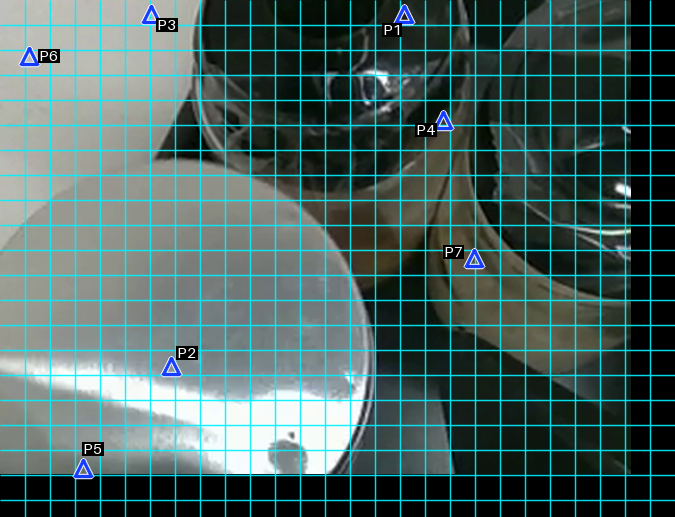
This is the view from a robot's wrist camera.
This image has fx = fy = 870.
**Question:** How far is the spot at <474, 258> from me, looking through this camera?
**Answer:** 8.2 in.

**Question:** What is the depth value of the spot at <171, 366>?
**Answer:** 4.6 in.

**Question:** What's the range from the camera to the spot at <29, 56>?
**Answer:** 11.8 in.

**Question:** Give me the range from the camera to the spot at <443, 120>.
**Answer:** 7.5 in.

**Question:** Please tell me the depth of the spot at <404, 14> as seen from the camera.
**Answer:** 6.9 in.

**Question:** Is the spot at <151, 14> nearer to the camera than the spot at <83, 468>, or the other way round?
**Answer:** The spot at <83, 468>.

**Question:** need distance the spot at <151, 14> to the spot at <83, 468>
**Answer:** 8.8 in.

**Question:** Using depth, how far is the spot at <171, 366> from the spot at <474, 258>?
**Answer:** 4.3 in.

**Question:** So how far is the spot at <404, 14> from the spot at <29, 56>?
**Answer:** 6.8 in.

